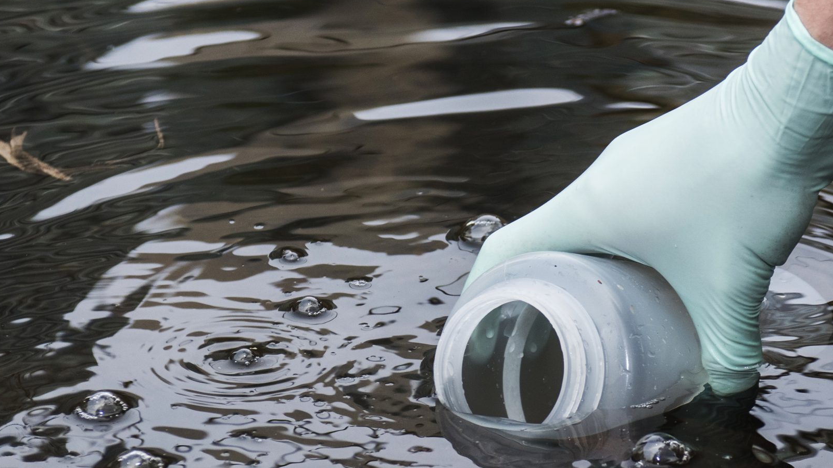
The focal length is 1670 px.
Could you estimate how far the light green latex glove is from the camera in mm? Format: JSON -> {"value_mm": 667}
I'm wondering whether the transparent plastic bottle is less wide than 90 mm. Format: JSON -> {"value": true}
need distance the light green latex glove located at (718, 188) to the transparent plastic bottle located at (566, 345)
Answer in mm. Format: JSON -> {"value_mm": 93}
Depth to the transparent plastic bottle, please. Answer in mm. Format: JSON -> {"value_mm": 634}
